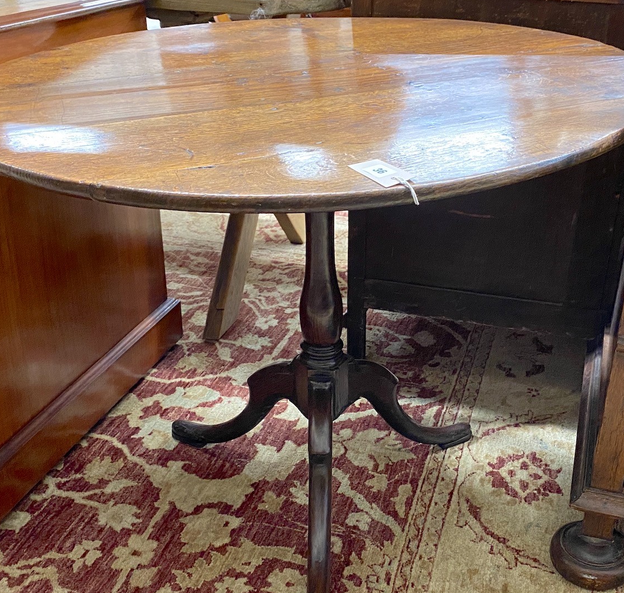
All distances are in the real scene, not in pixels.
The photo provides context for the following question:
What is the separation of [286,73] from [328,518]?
71 cm

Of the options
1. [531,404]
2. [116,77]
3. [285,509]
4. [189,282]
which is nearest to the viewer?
[116,77]

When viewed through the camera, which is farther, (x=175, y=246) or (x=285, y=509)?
(x=175, y=246)

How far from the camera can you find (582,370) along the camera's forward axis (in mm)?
1886

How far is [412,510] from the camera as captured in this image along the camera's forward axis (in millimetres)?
1434

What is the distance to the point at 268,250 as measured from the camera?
8.58ft

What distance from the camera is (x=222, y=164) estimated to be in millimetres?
871

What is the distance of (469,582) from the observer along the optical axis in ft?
4.17

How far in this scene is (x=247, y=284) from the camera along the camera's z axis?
2.36 meters

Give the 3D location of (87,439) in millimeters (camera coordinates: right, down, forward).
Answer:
(-471, 300, 1654)

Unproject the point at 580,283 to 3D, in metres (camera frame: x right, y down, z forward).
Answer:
(0.56, -0.03, 1.66)

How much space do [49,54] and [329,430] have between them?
0.80 meters

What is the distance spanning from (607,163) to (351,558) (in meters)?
0.90

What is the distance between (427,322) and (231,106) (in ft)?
3.90

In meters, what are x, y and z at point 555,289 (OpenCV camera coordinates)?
(0.52, -0.02, 1.69)

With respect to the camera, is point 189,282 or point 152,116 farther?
point 189,282

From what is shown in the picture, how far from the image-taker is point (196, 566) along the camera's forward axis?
4.30 feet

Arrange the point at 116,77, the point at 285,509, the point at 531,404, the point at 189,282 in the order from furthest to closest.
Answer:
the point at 189,282 > the point at 531,404 > the point at 285,509 > the point at 116,77

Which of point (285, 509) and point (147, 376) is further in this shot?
point (147, 376)

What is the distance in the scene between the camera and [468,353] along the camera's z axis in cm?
198

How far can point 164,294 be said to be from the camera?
6.44 ft

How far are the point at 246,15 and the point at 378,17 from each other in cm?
32

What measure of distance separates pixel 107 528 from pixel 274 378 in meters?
0.40
